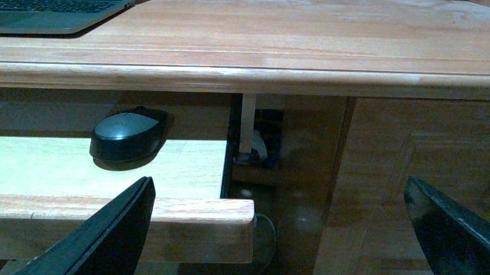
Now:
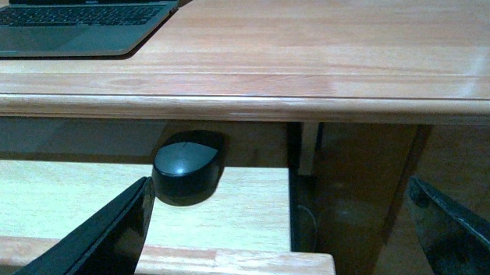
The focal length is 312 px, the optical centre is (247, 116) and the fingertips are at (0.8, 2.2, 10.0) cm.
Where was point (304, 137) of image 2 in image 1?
[243, 112]
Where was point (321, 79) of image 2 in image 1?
[256, 56]
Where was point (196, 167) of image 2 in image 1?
[135, 132]
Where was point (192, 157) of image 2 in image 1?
[132, 124]
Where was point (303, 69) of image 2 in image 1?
[241, 49]
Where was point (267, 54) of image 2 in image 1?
[211, 38]
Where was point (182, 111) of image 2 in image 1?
[124, 80]
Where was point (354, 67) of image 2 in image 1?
[288, 49]
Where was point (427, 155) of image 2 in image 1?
[353, 129]
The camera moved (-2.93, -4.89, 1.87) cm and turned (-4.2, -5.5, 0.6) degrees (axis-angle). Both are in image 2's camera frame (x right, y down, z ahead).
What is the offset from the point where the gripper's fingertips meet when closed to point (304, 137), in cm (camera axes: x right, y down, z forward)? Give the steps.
In image 1: (243, 112)
Lens distortion: small
Corrected for the turn = (243, 112) rotated by (4.2, 5.5, -0.6) degrees = (273, 89)
Parallax in y = 89 - 137 = -48 px
Pixels from centre = 89 - 116 = -27 px
Depth = (focal length · move down - pixels from centre · move ahead) / parallax = (312 · (-4.89) - (-27) · 1.87) / (-48) = (-1525.68 - (-50.49)) / (-48) = -1475.19 / (-48) = 30.7 cm
Right of the camera = (x - centre x) · depth / focal length = (304 - 247) · 30.7 / 312 = 5.6 cm
Down from the camera = (y - centre y) · depth / focal length = (137 - 116) · 30.7 / 312 = 2.1 cm
Offset = (right, down, depth) - fingertips = (5.6, 2.1, 30.7) - (0.8, 2.2, 10.0) = (4.8, -0.1, 20.7) cm
Would the fingertips close on that exact spot? no
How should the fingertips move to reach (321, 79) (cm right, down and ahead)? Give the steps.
In image 1: (256, 56)
Lens distortion: small
Corrected for the turn = (256, 56) rotated by (4.2, 5.5, -0.6) degrees = (286, 31)
Parallax in y = 31 - 79 = -48 px
Pixels from centre = 31 - 116 = -85 px
Depth = (focal length · move down - pixels from centre · move ahead) / parallax = (312 · (-4.89) - (-85) · 1.87) / (-48) = (-1525.68 - (-158.95)) / (-48) = -1366.73 / (-48) = 28.5 cm
Right of the camera = (x - centre x) · depth / focal length = (321 - 247) · 28.5 / 312 = 6.8 cm
Down from the camera = (y - centre y) · depth / focal length = (79 - 116) · 28.5 / 312 = -3.4 cm
Offset = (right, down, depth) - fingertips = (6.8, -3.4, 28.5) - (0.8, 2.2, 10.0) = (6.0, -5.6, 18.5) cm
Would the fingertips close on that exact spot? no
